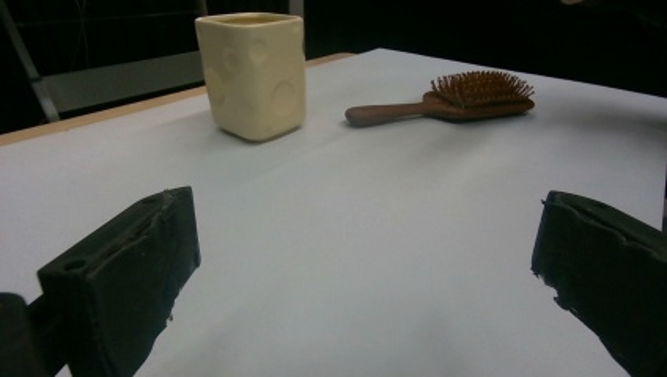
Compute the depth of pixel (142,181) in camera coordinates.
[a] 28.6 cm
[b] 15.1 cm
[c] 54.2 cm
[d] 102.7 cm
[a]
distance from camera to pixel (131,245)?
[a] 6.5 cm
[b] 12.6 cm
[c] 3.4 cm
[a]
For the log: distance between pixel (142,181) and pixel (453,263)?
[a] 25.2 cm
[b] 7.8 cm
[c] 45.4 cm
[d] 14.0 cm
[a]
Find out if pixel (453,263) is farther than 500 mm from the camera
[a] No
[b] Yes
[a]
